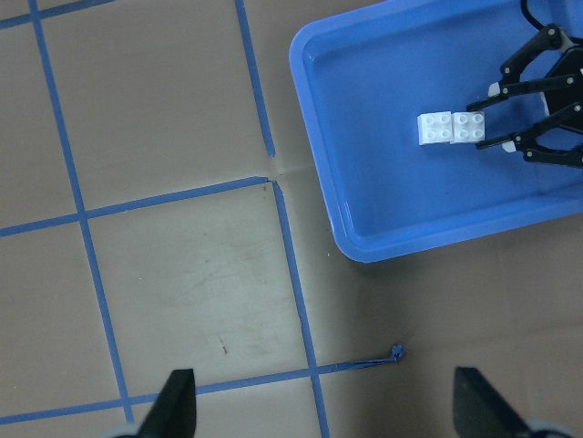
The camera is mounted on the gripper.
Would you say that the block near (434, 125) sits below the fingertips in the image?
no

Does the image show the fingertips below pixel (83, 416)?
no

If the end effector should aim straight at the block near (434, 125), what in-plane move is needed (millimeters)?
right 138, up 126

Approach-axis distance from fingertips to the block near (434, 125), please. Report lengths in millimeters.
320

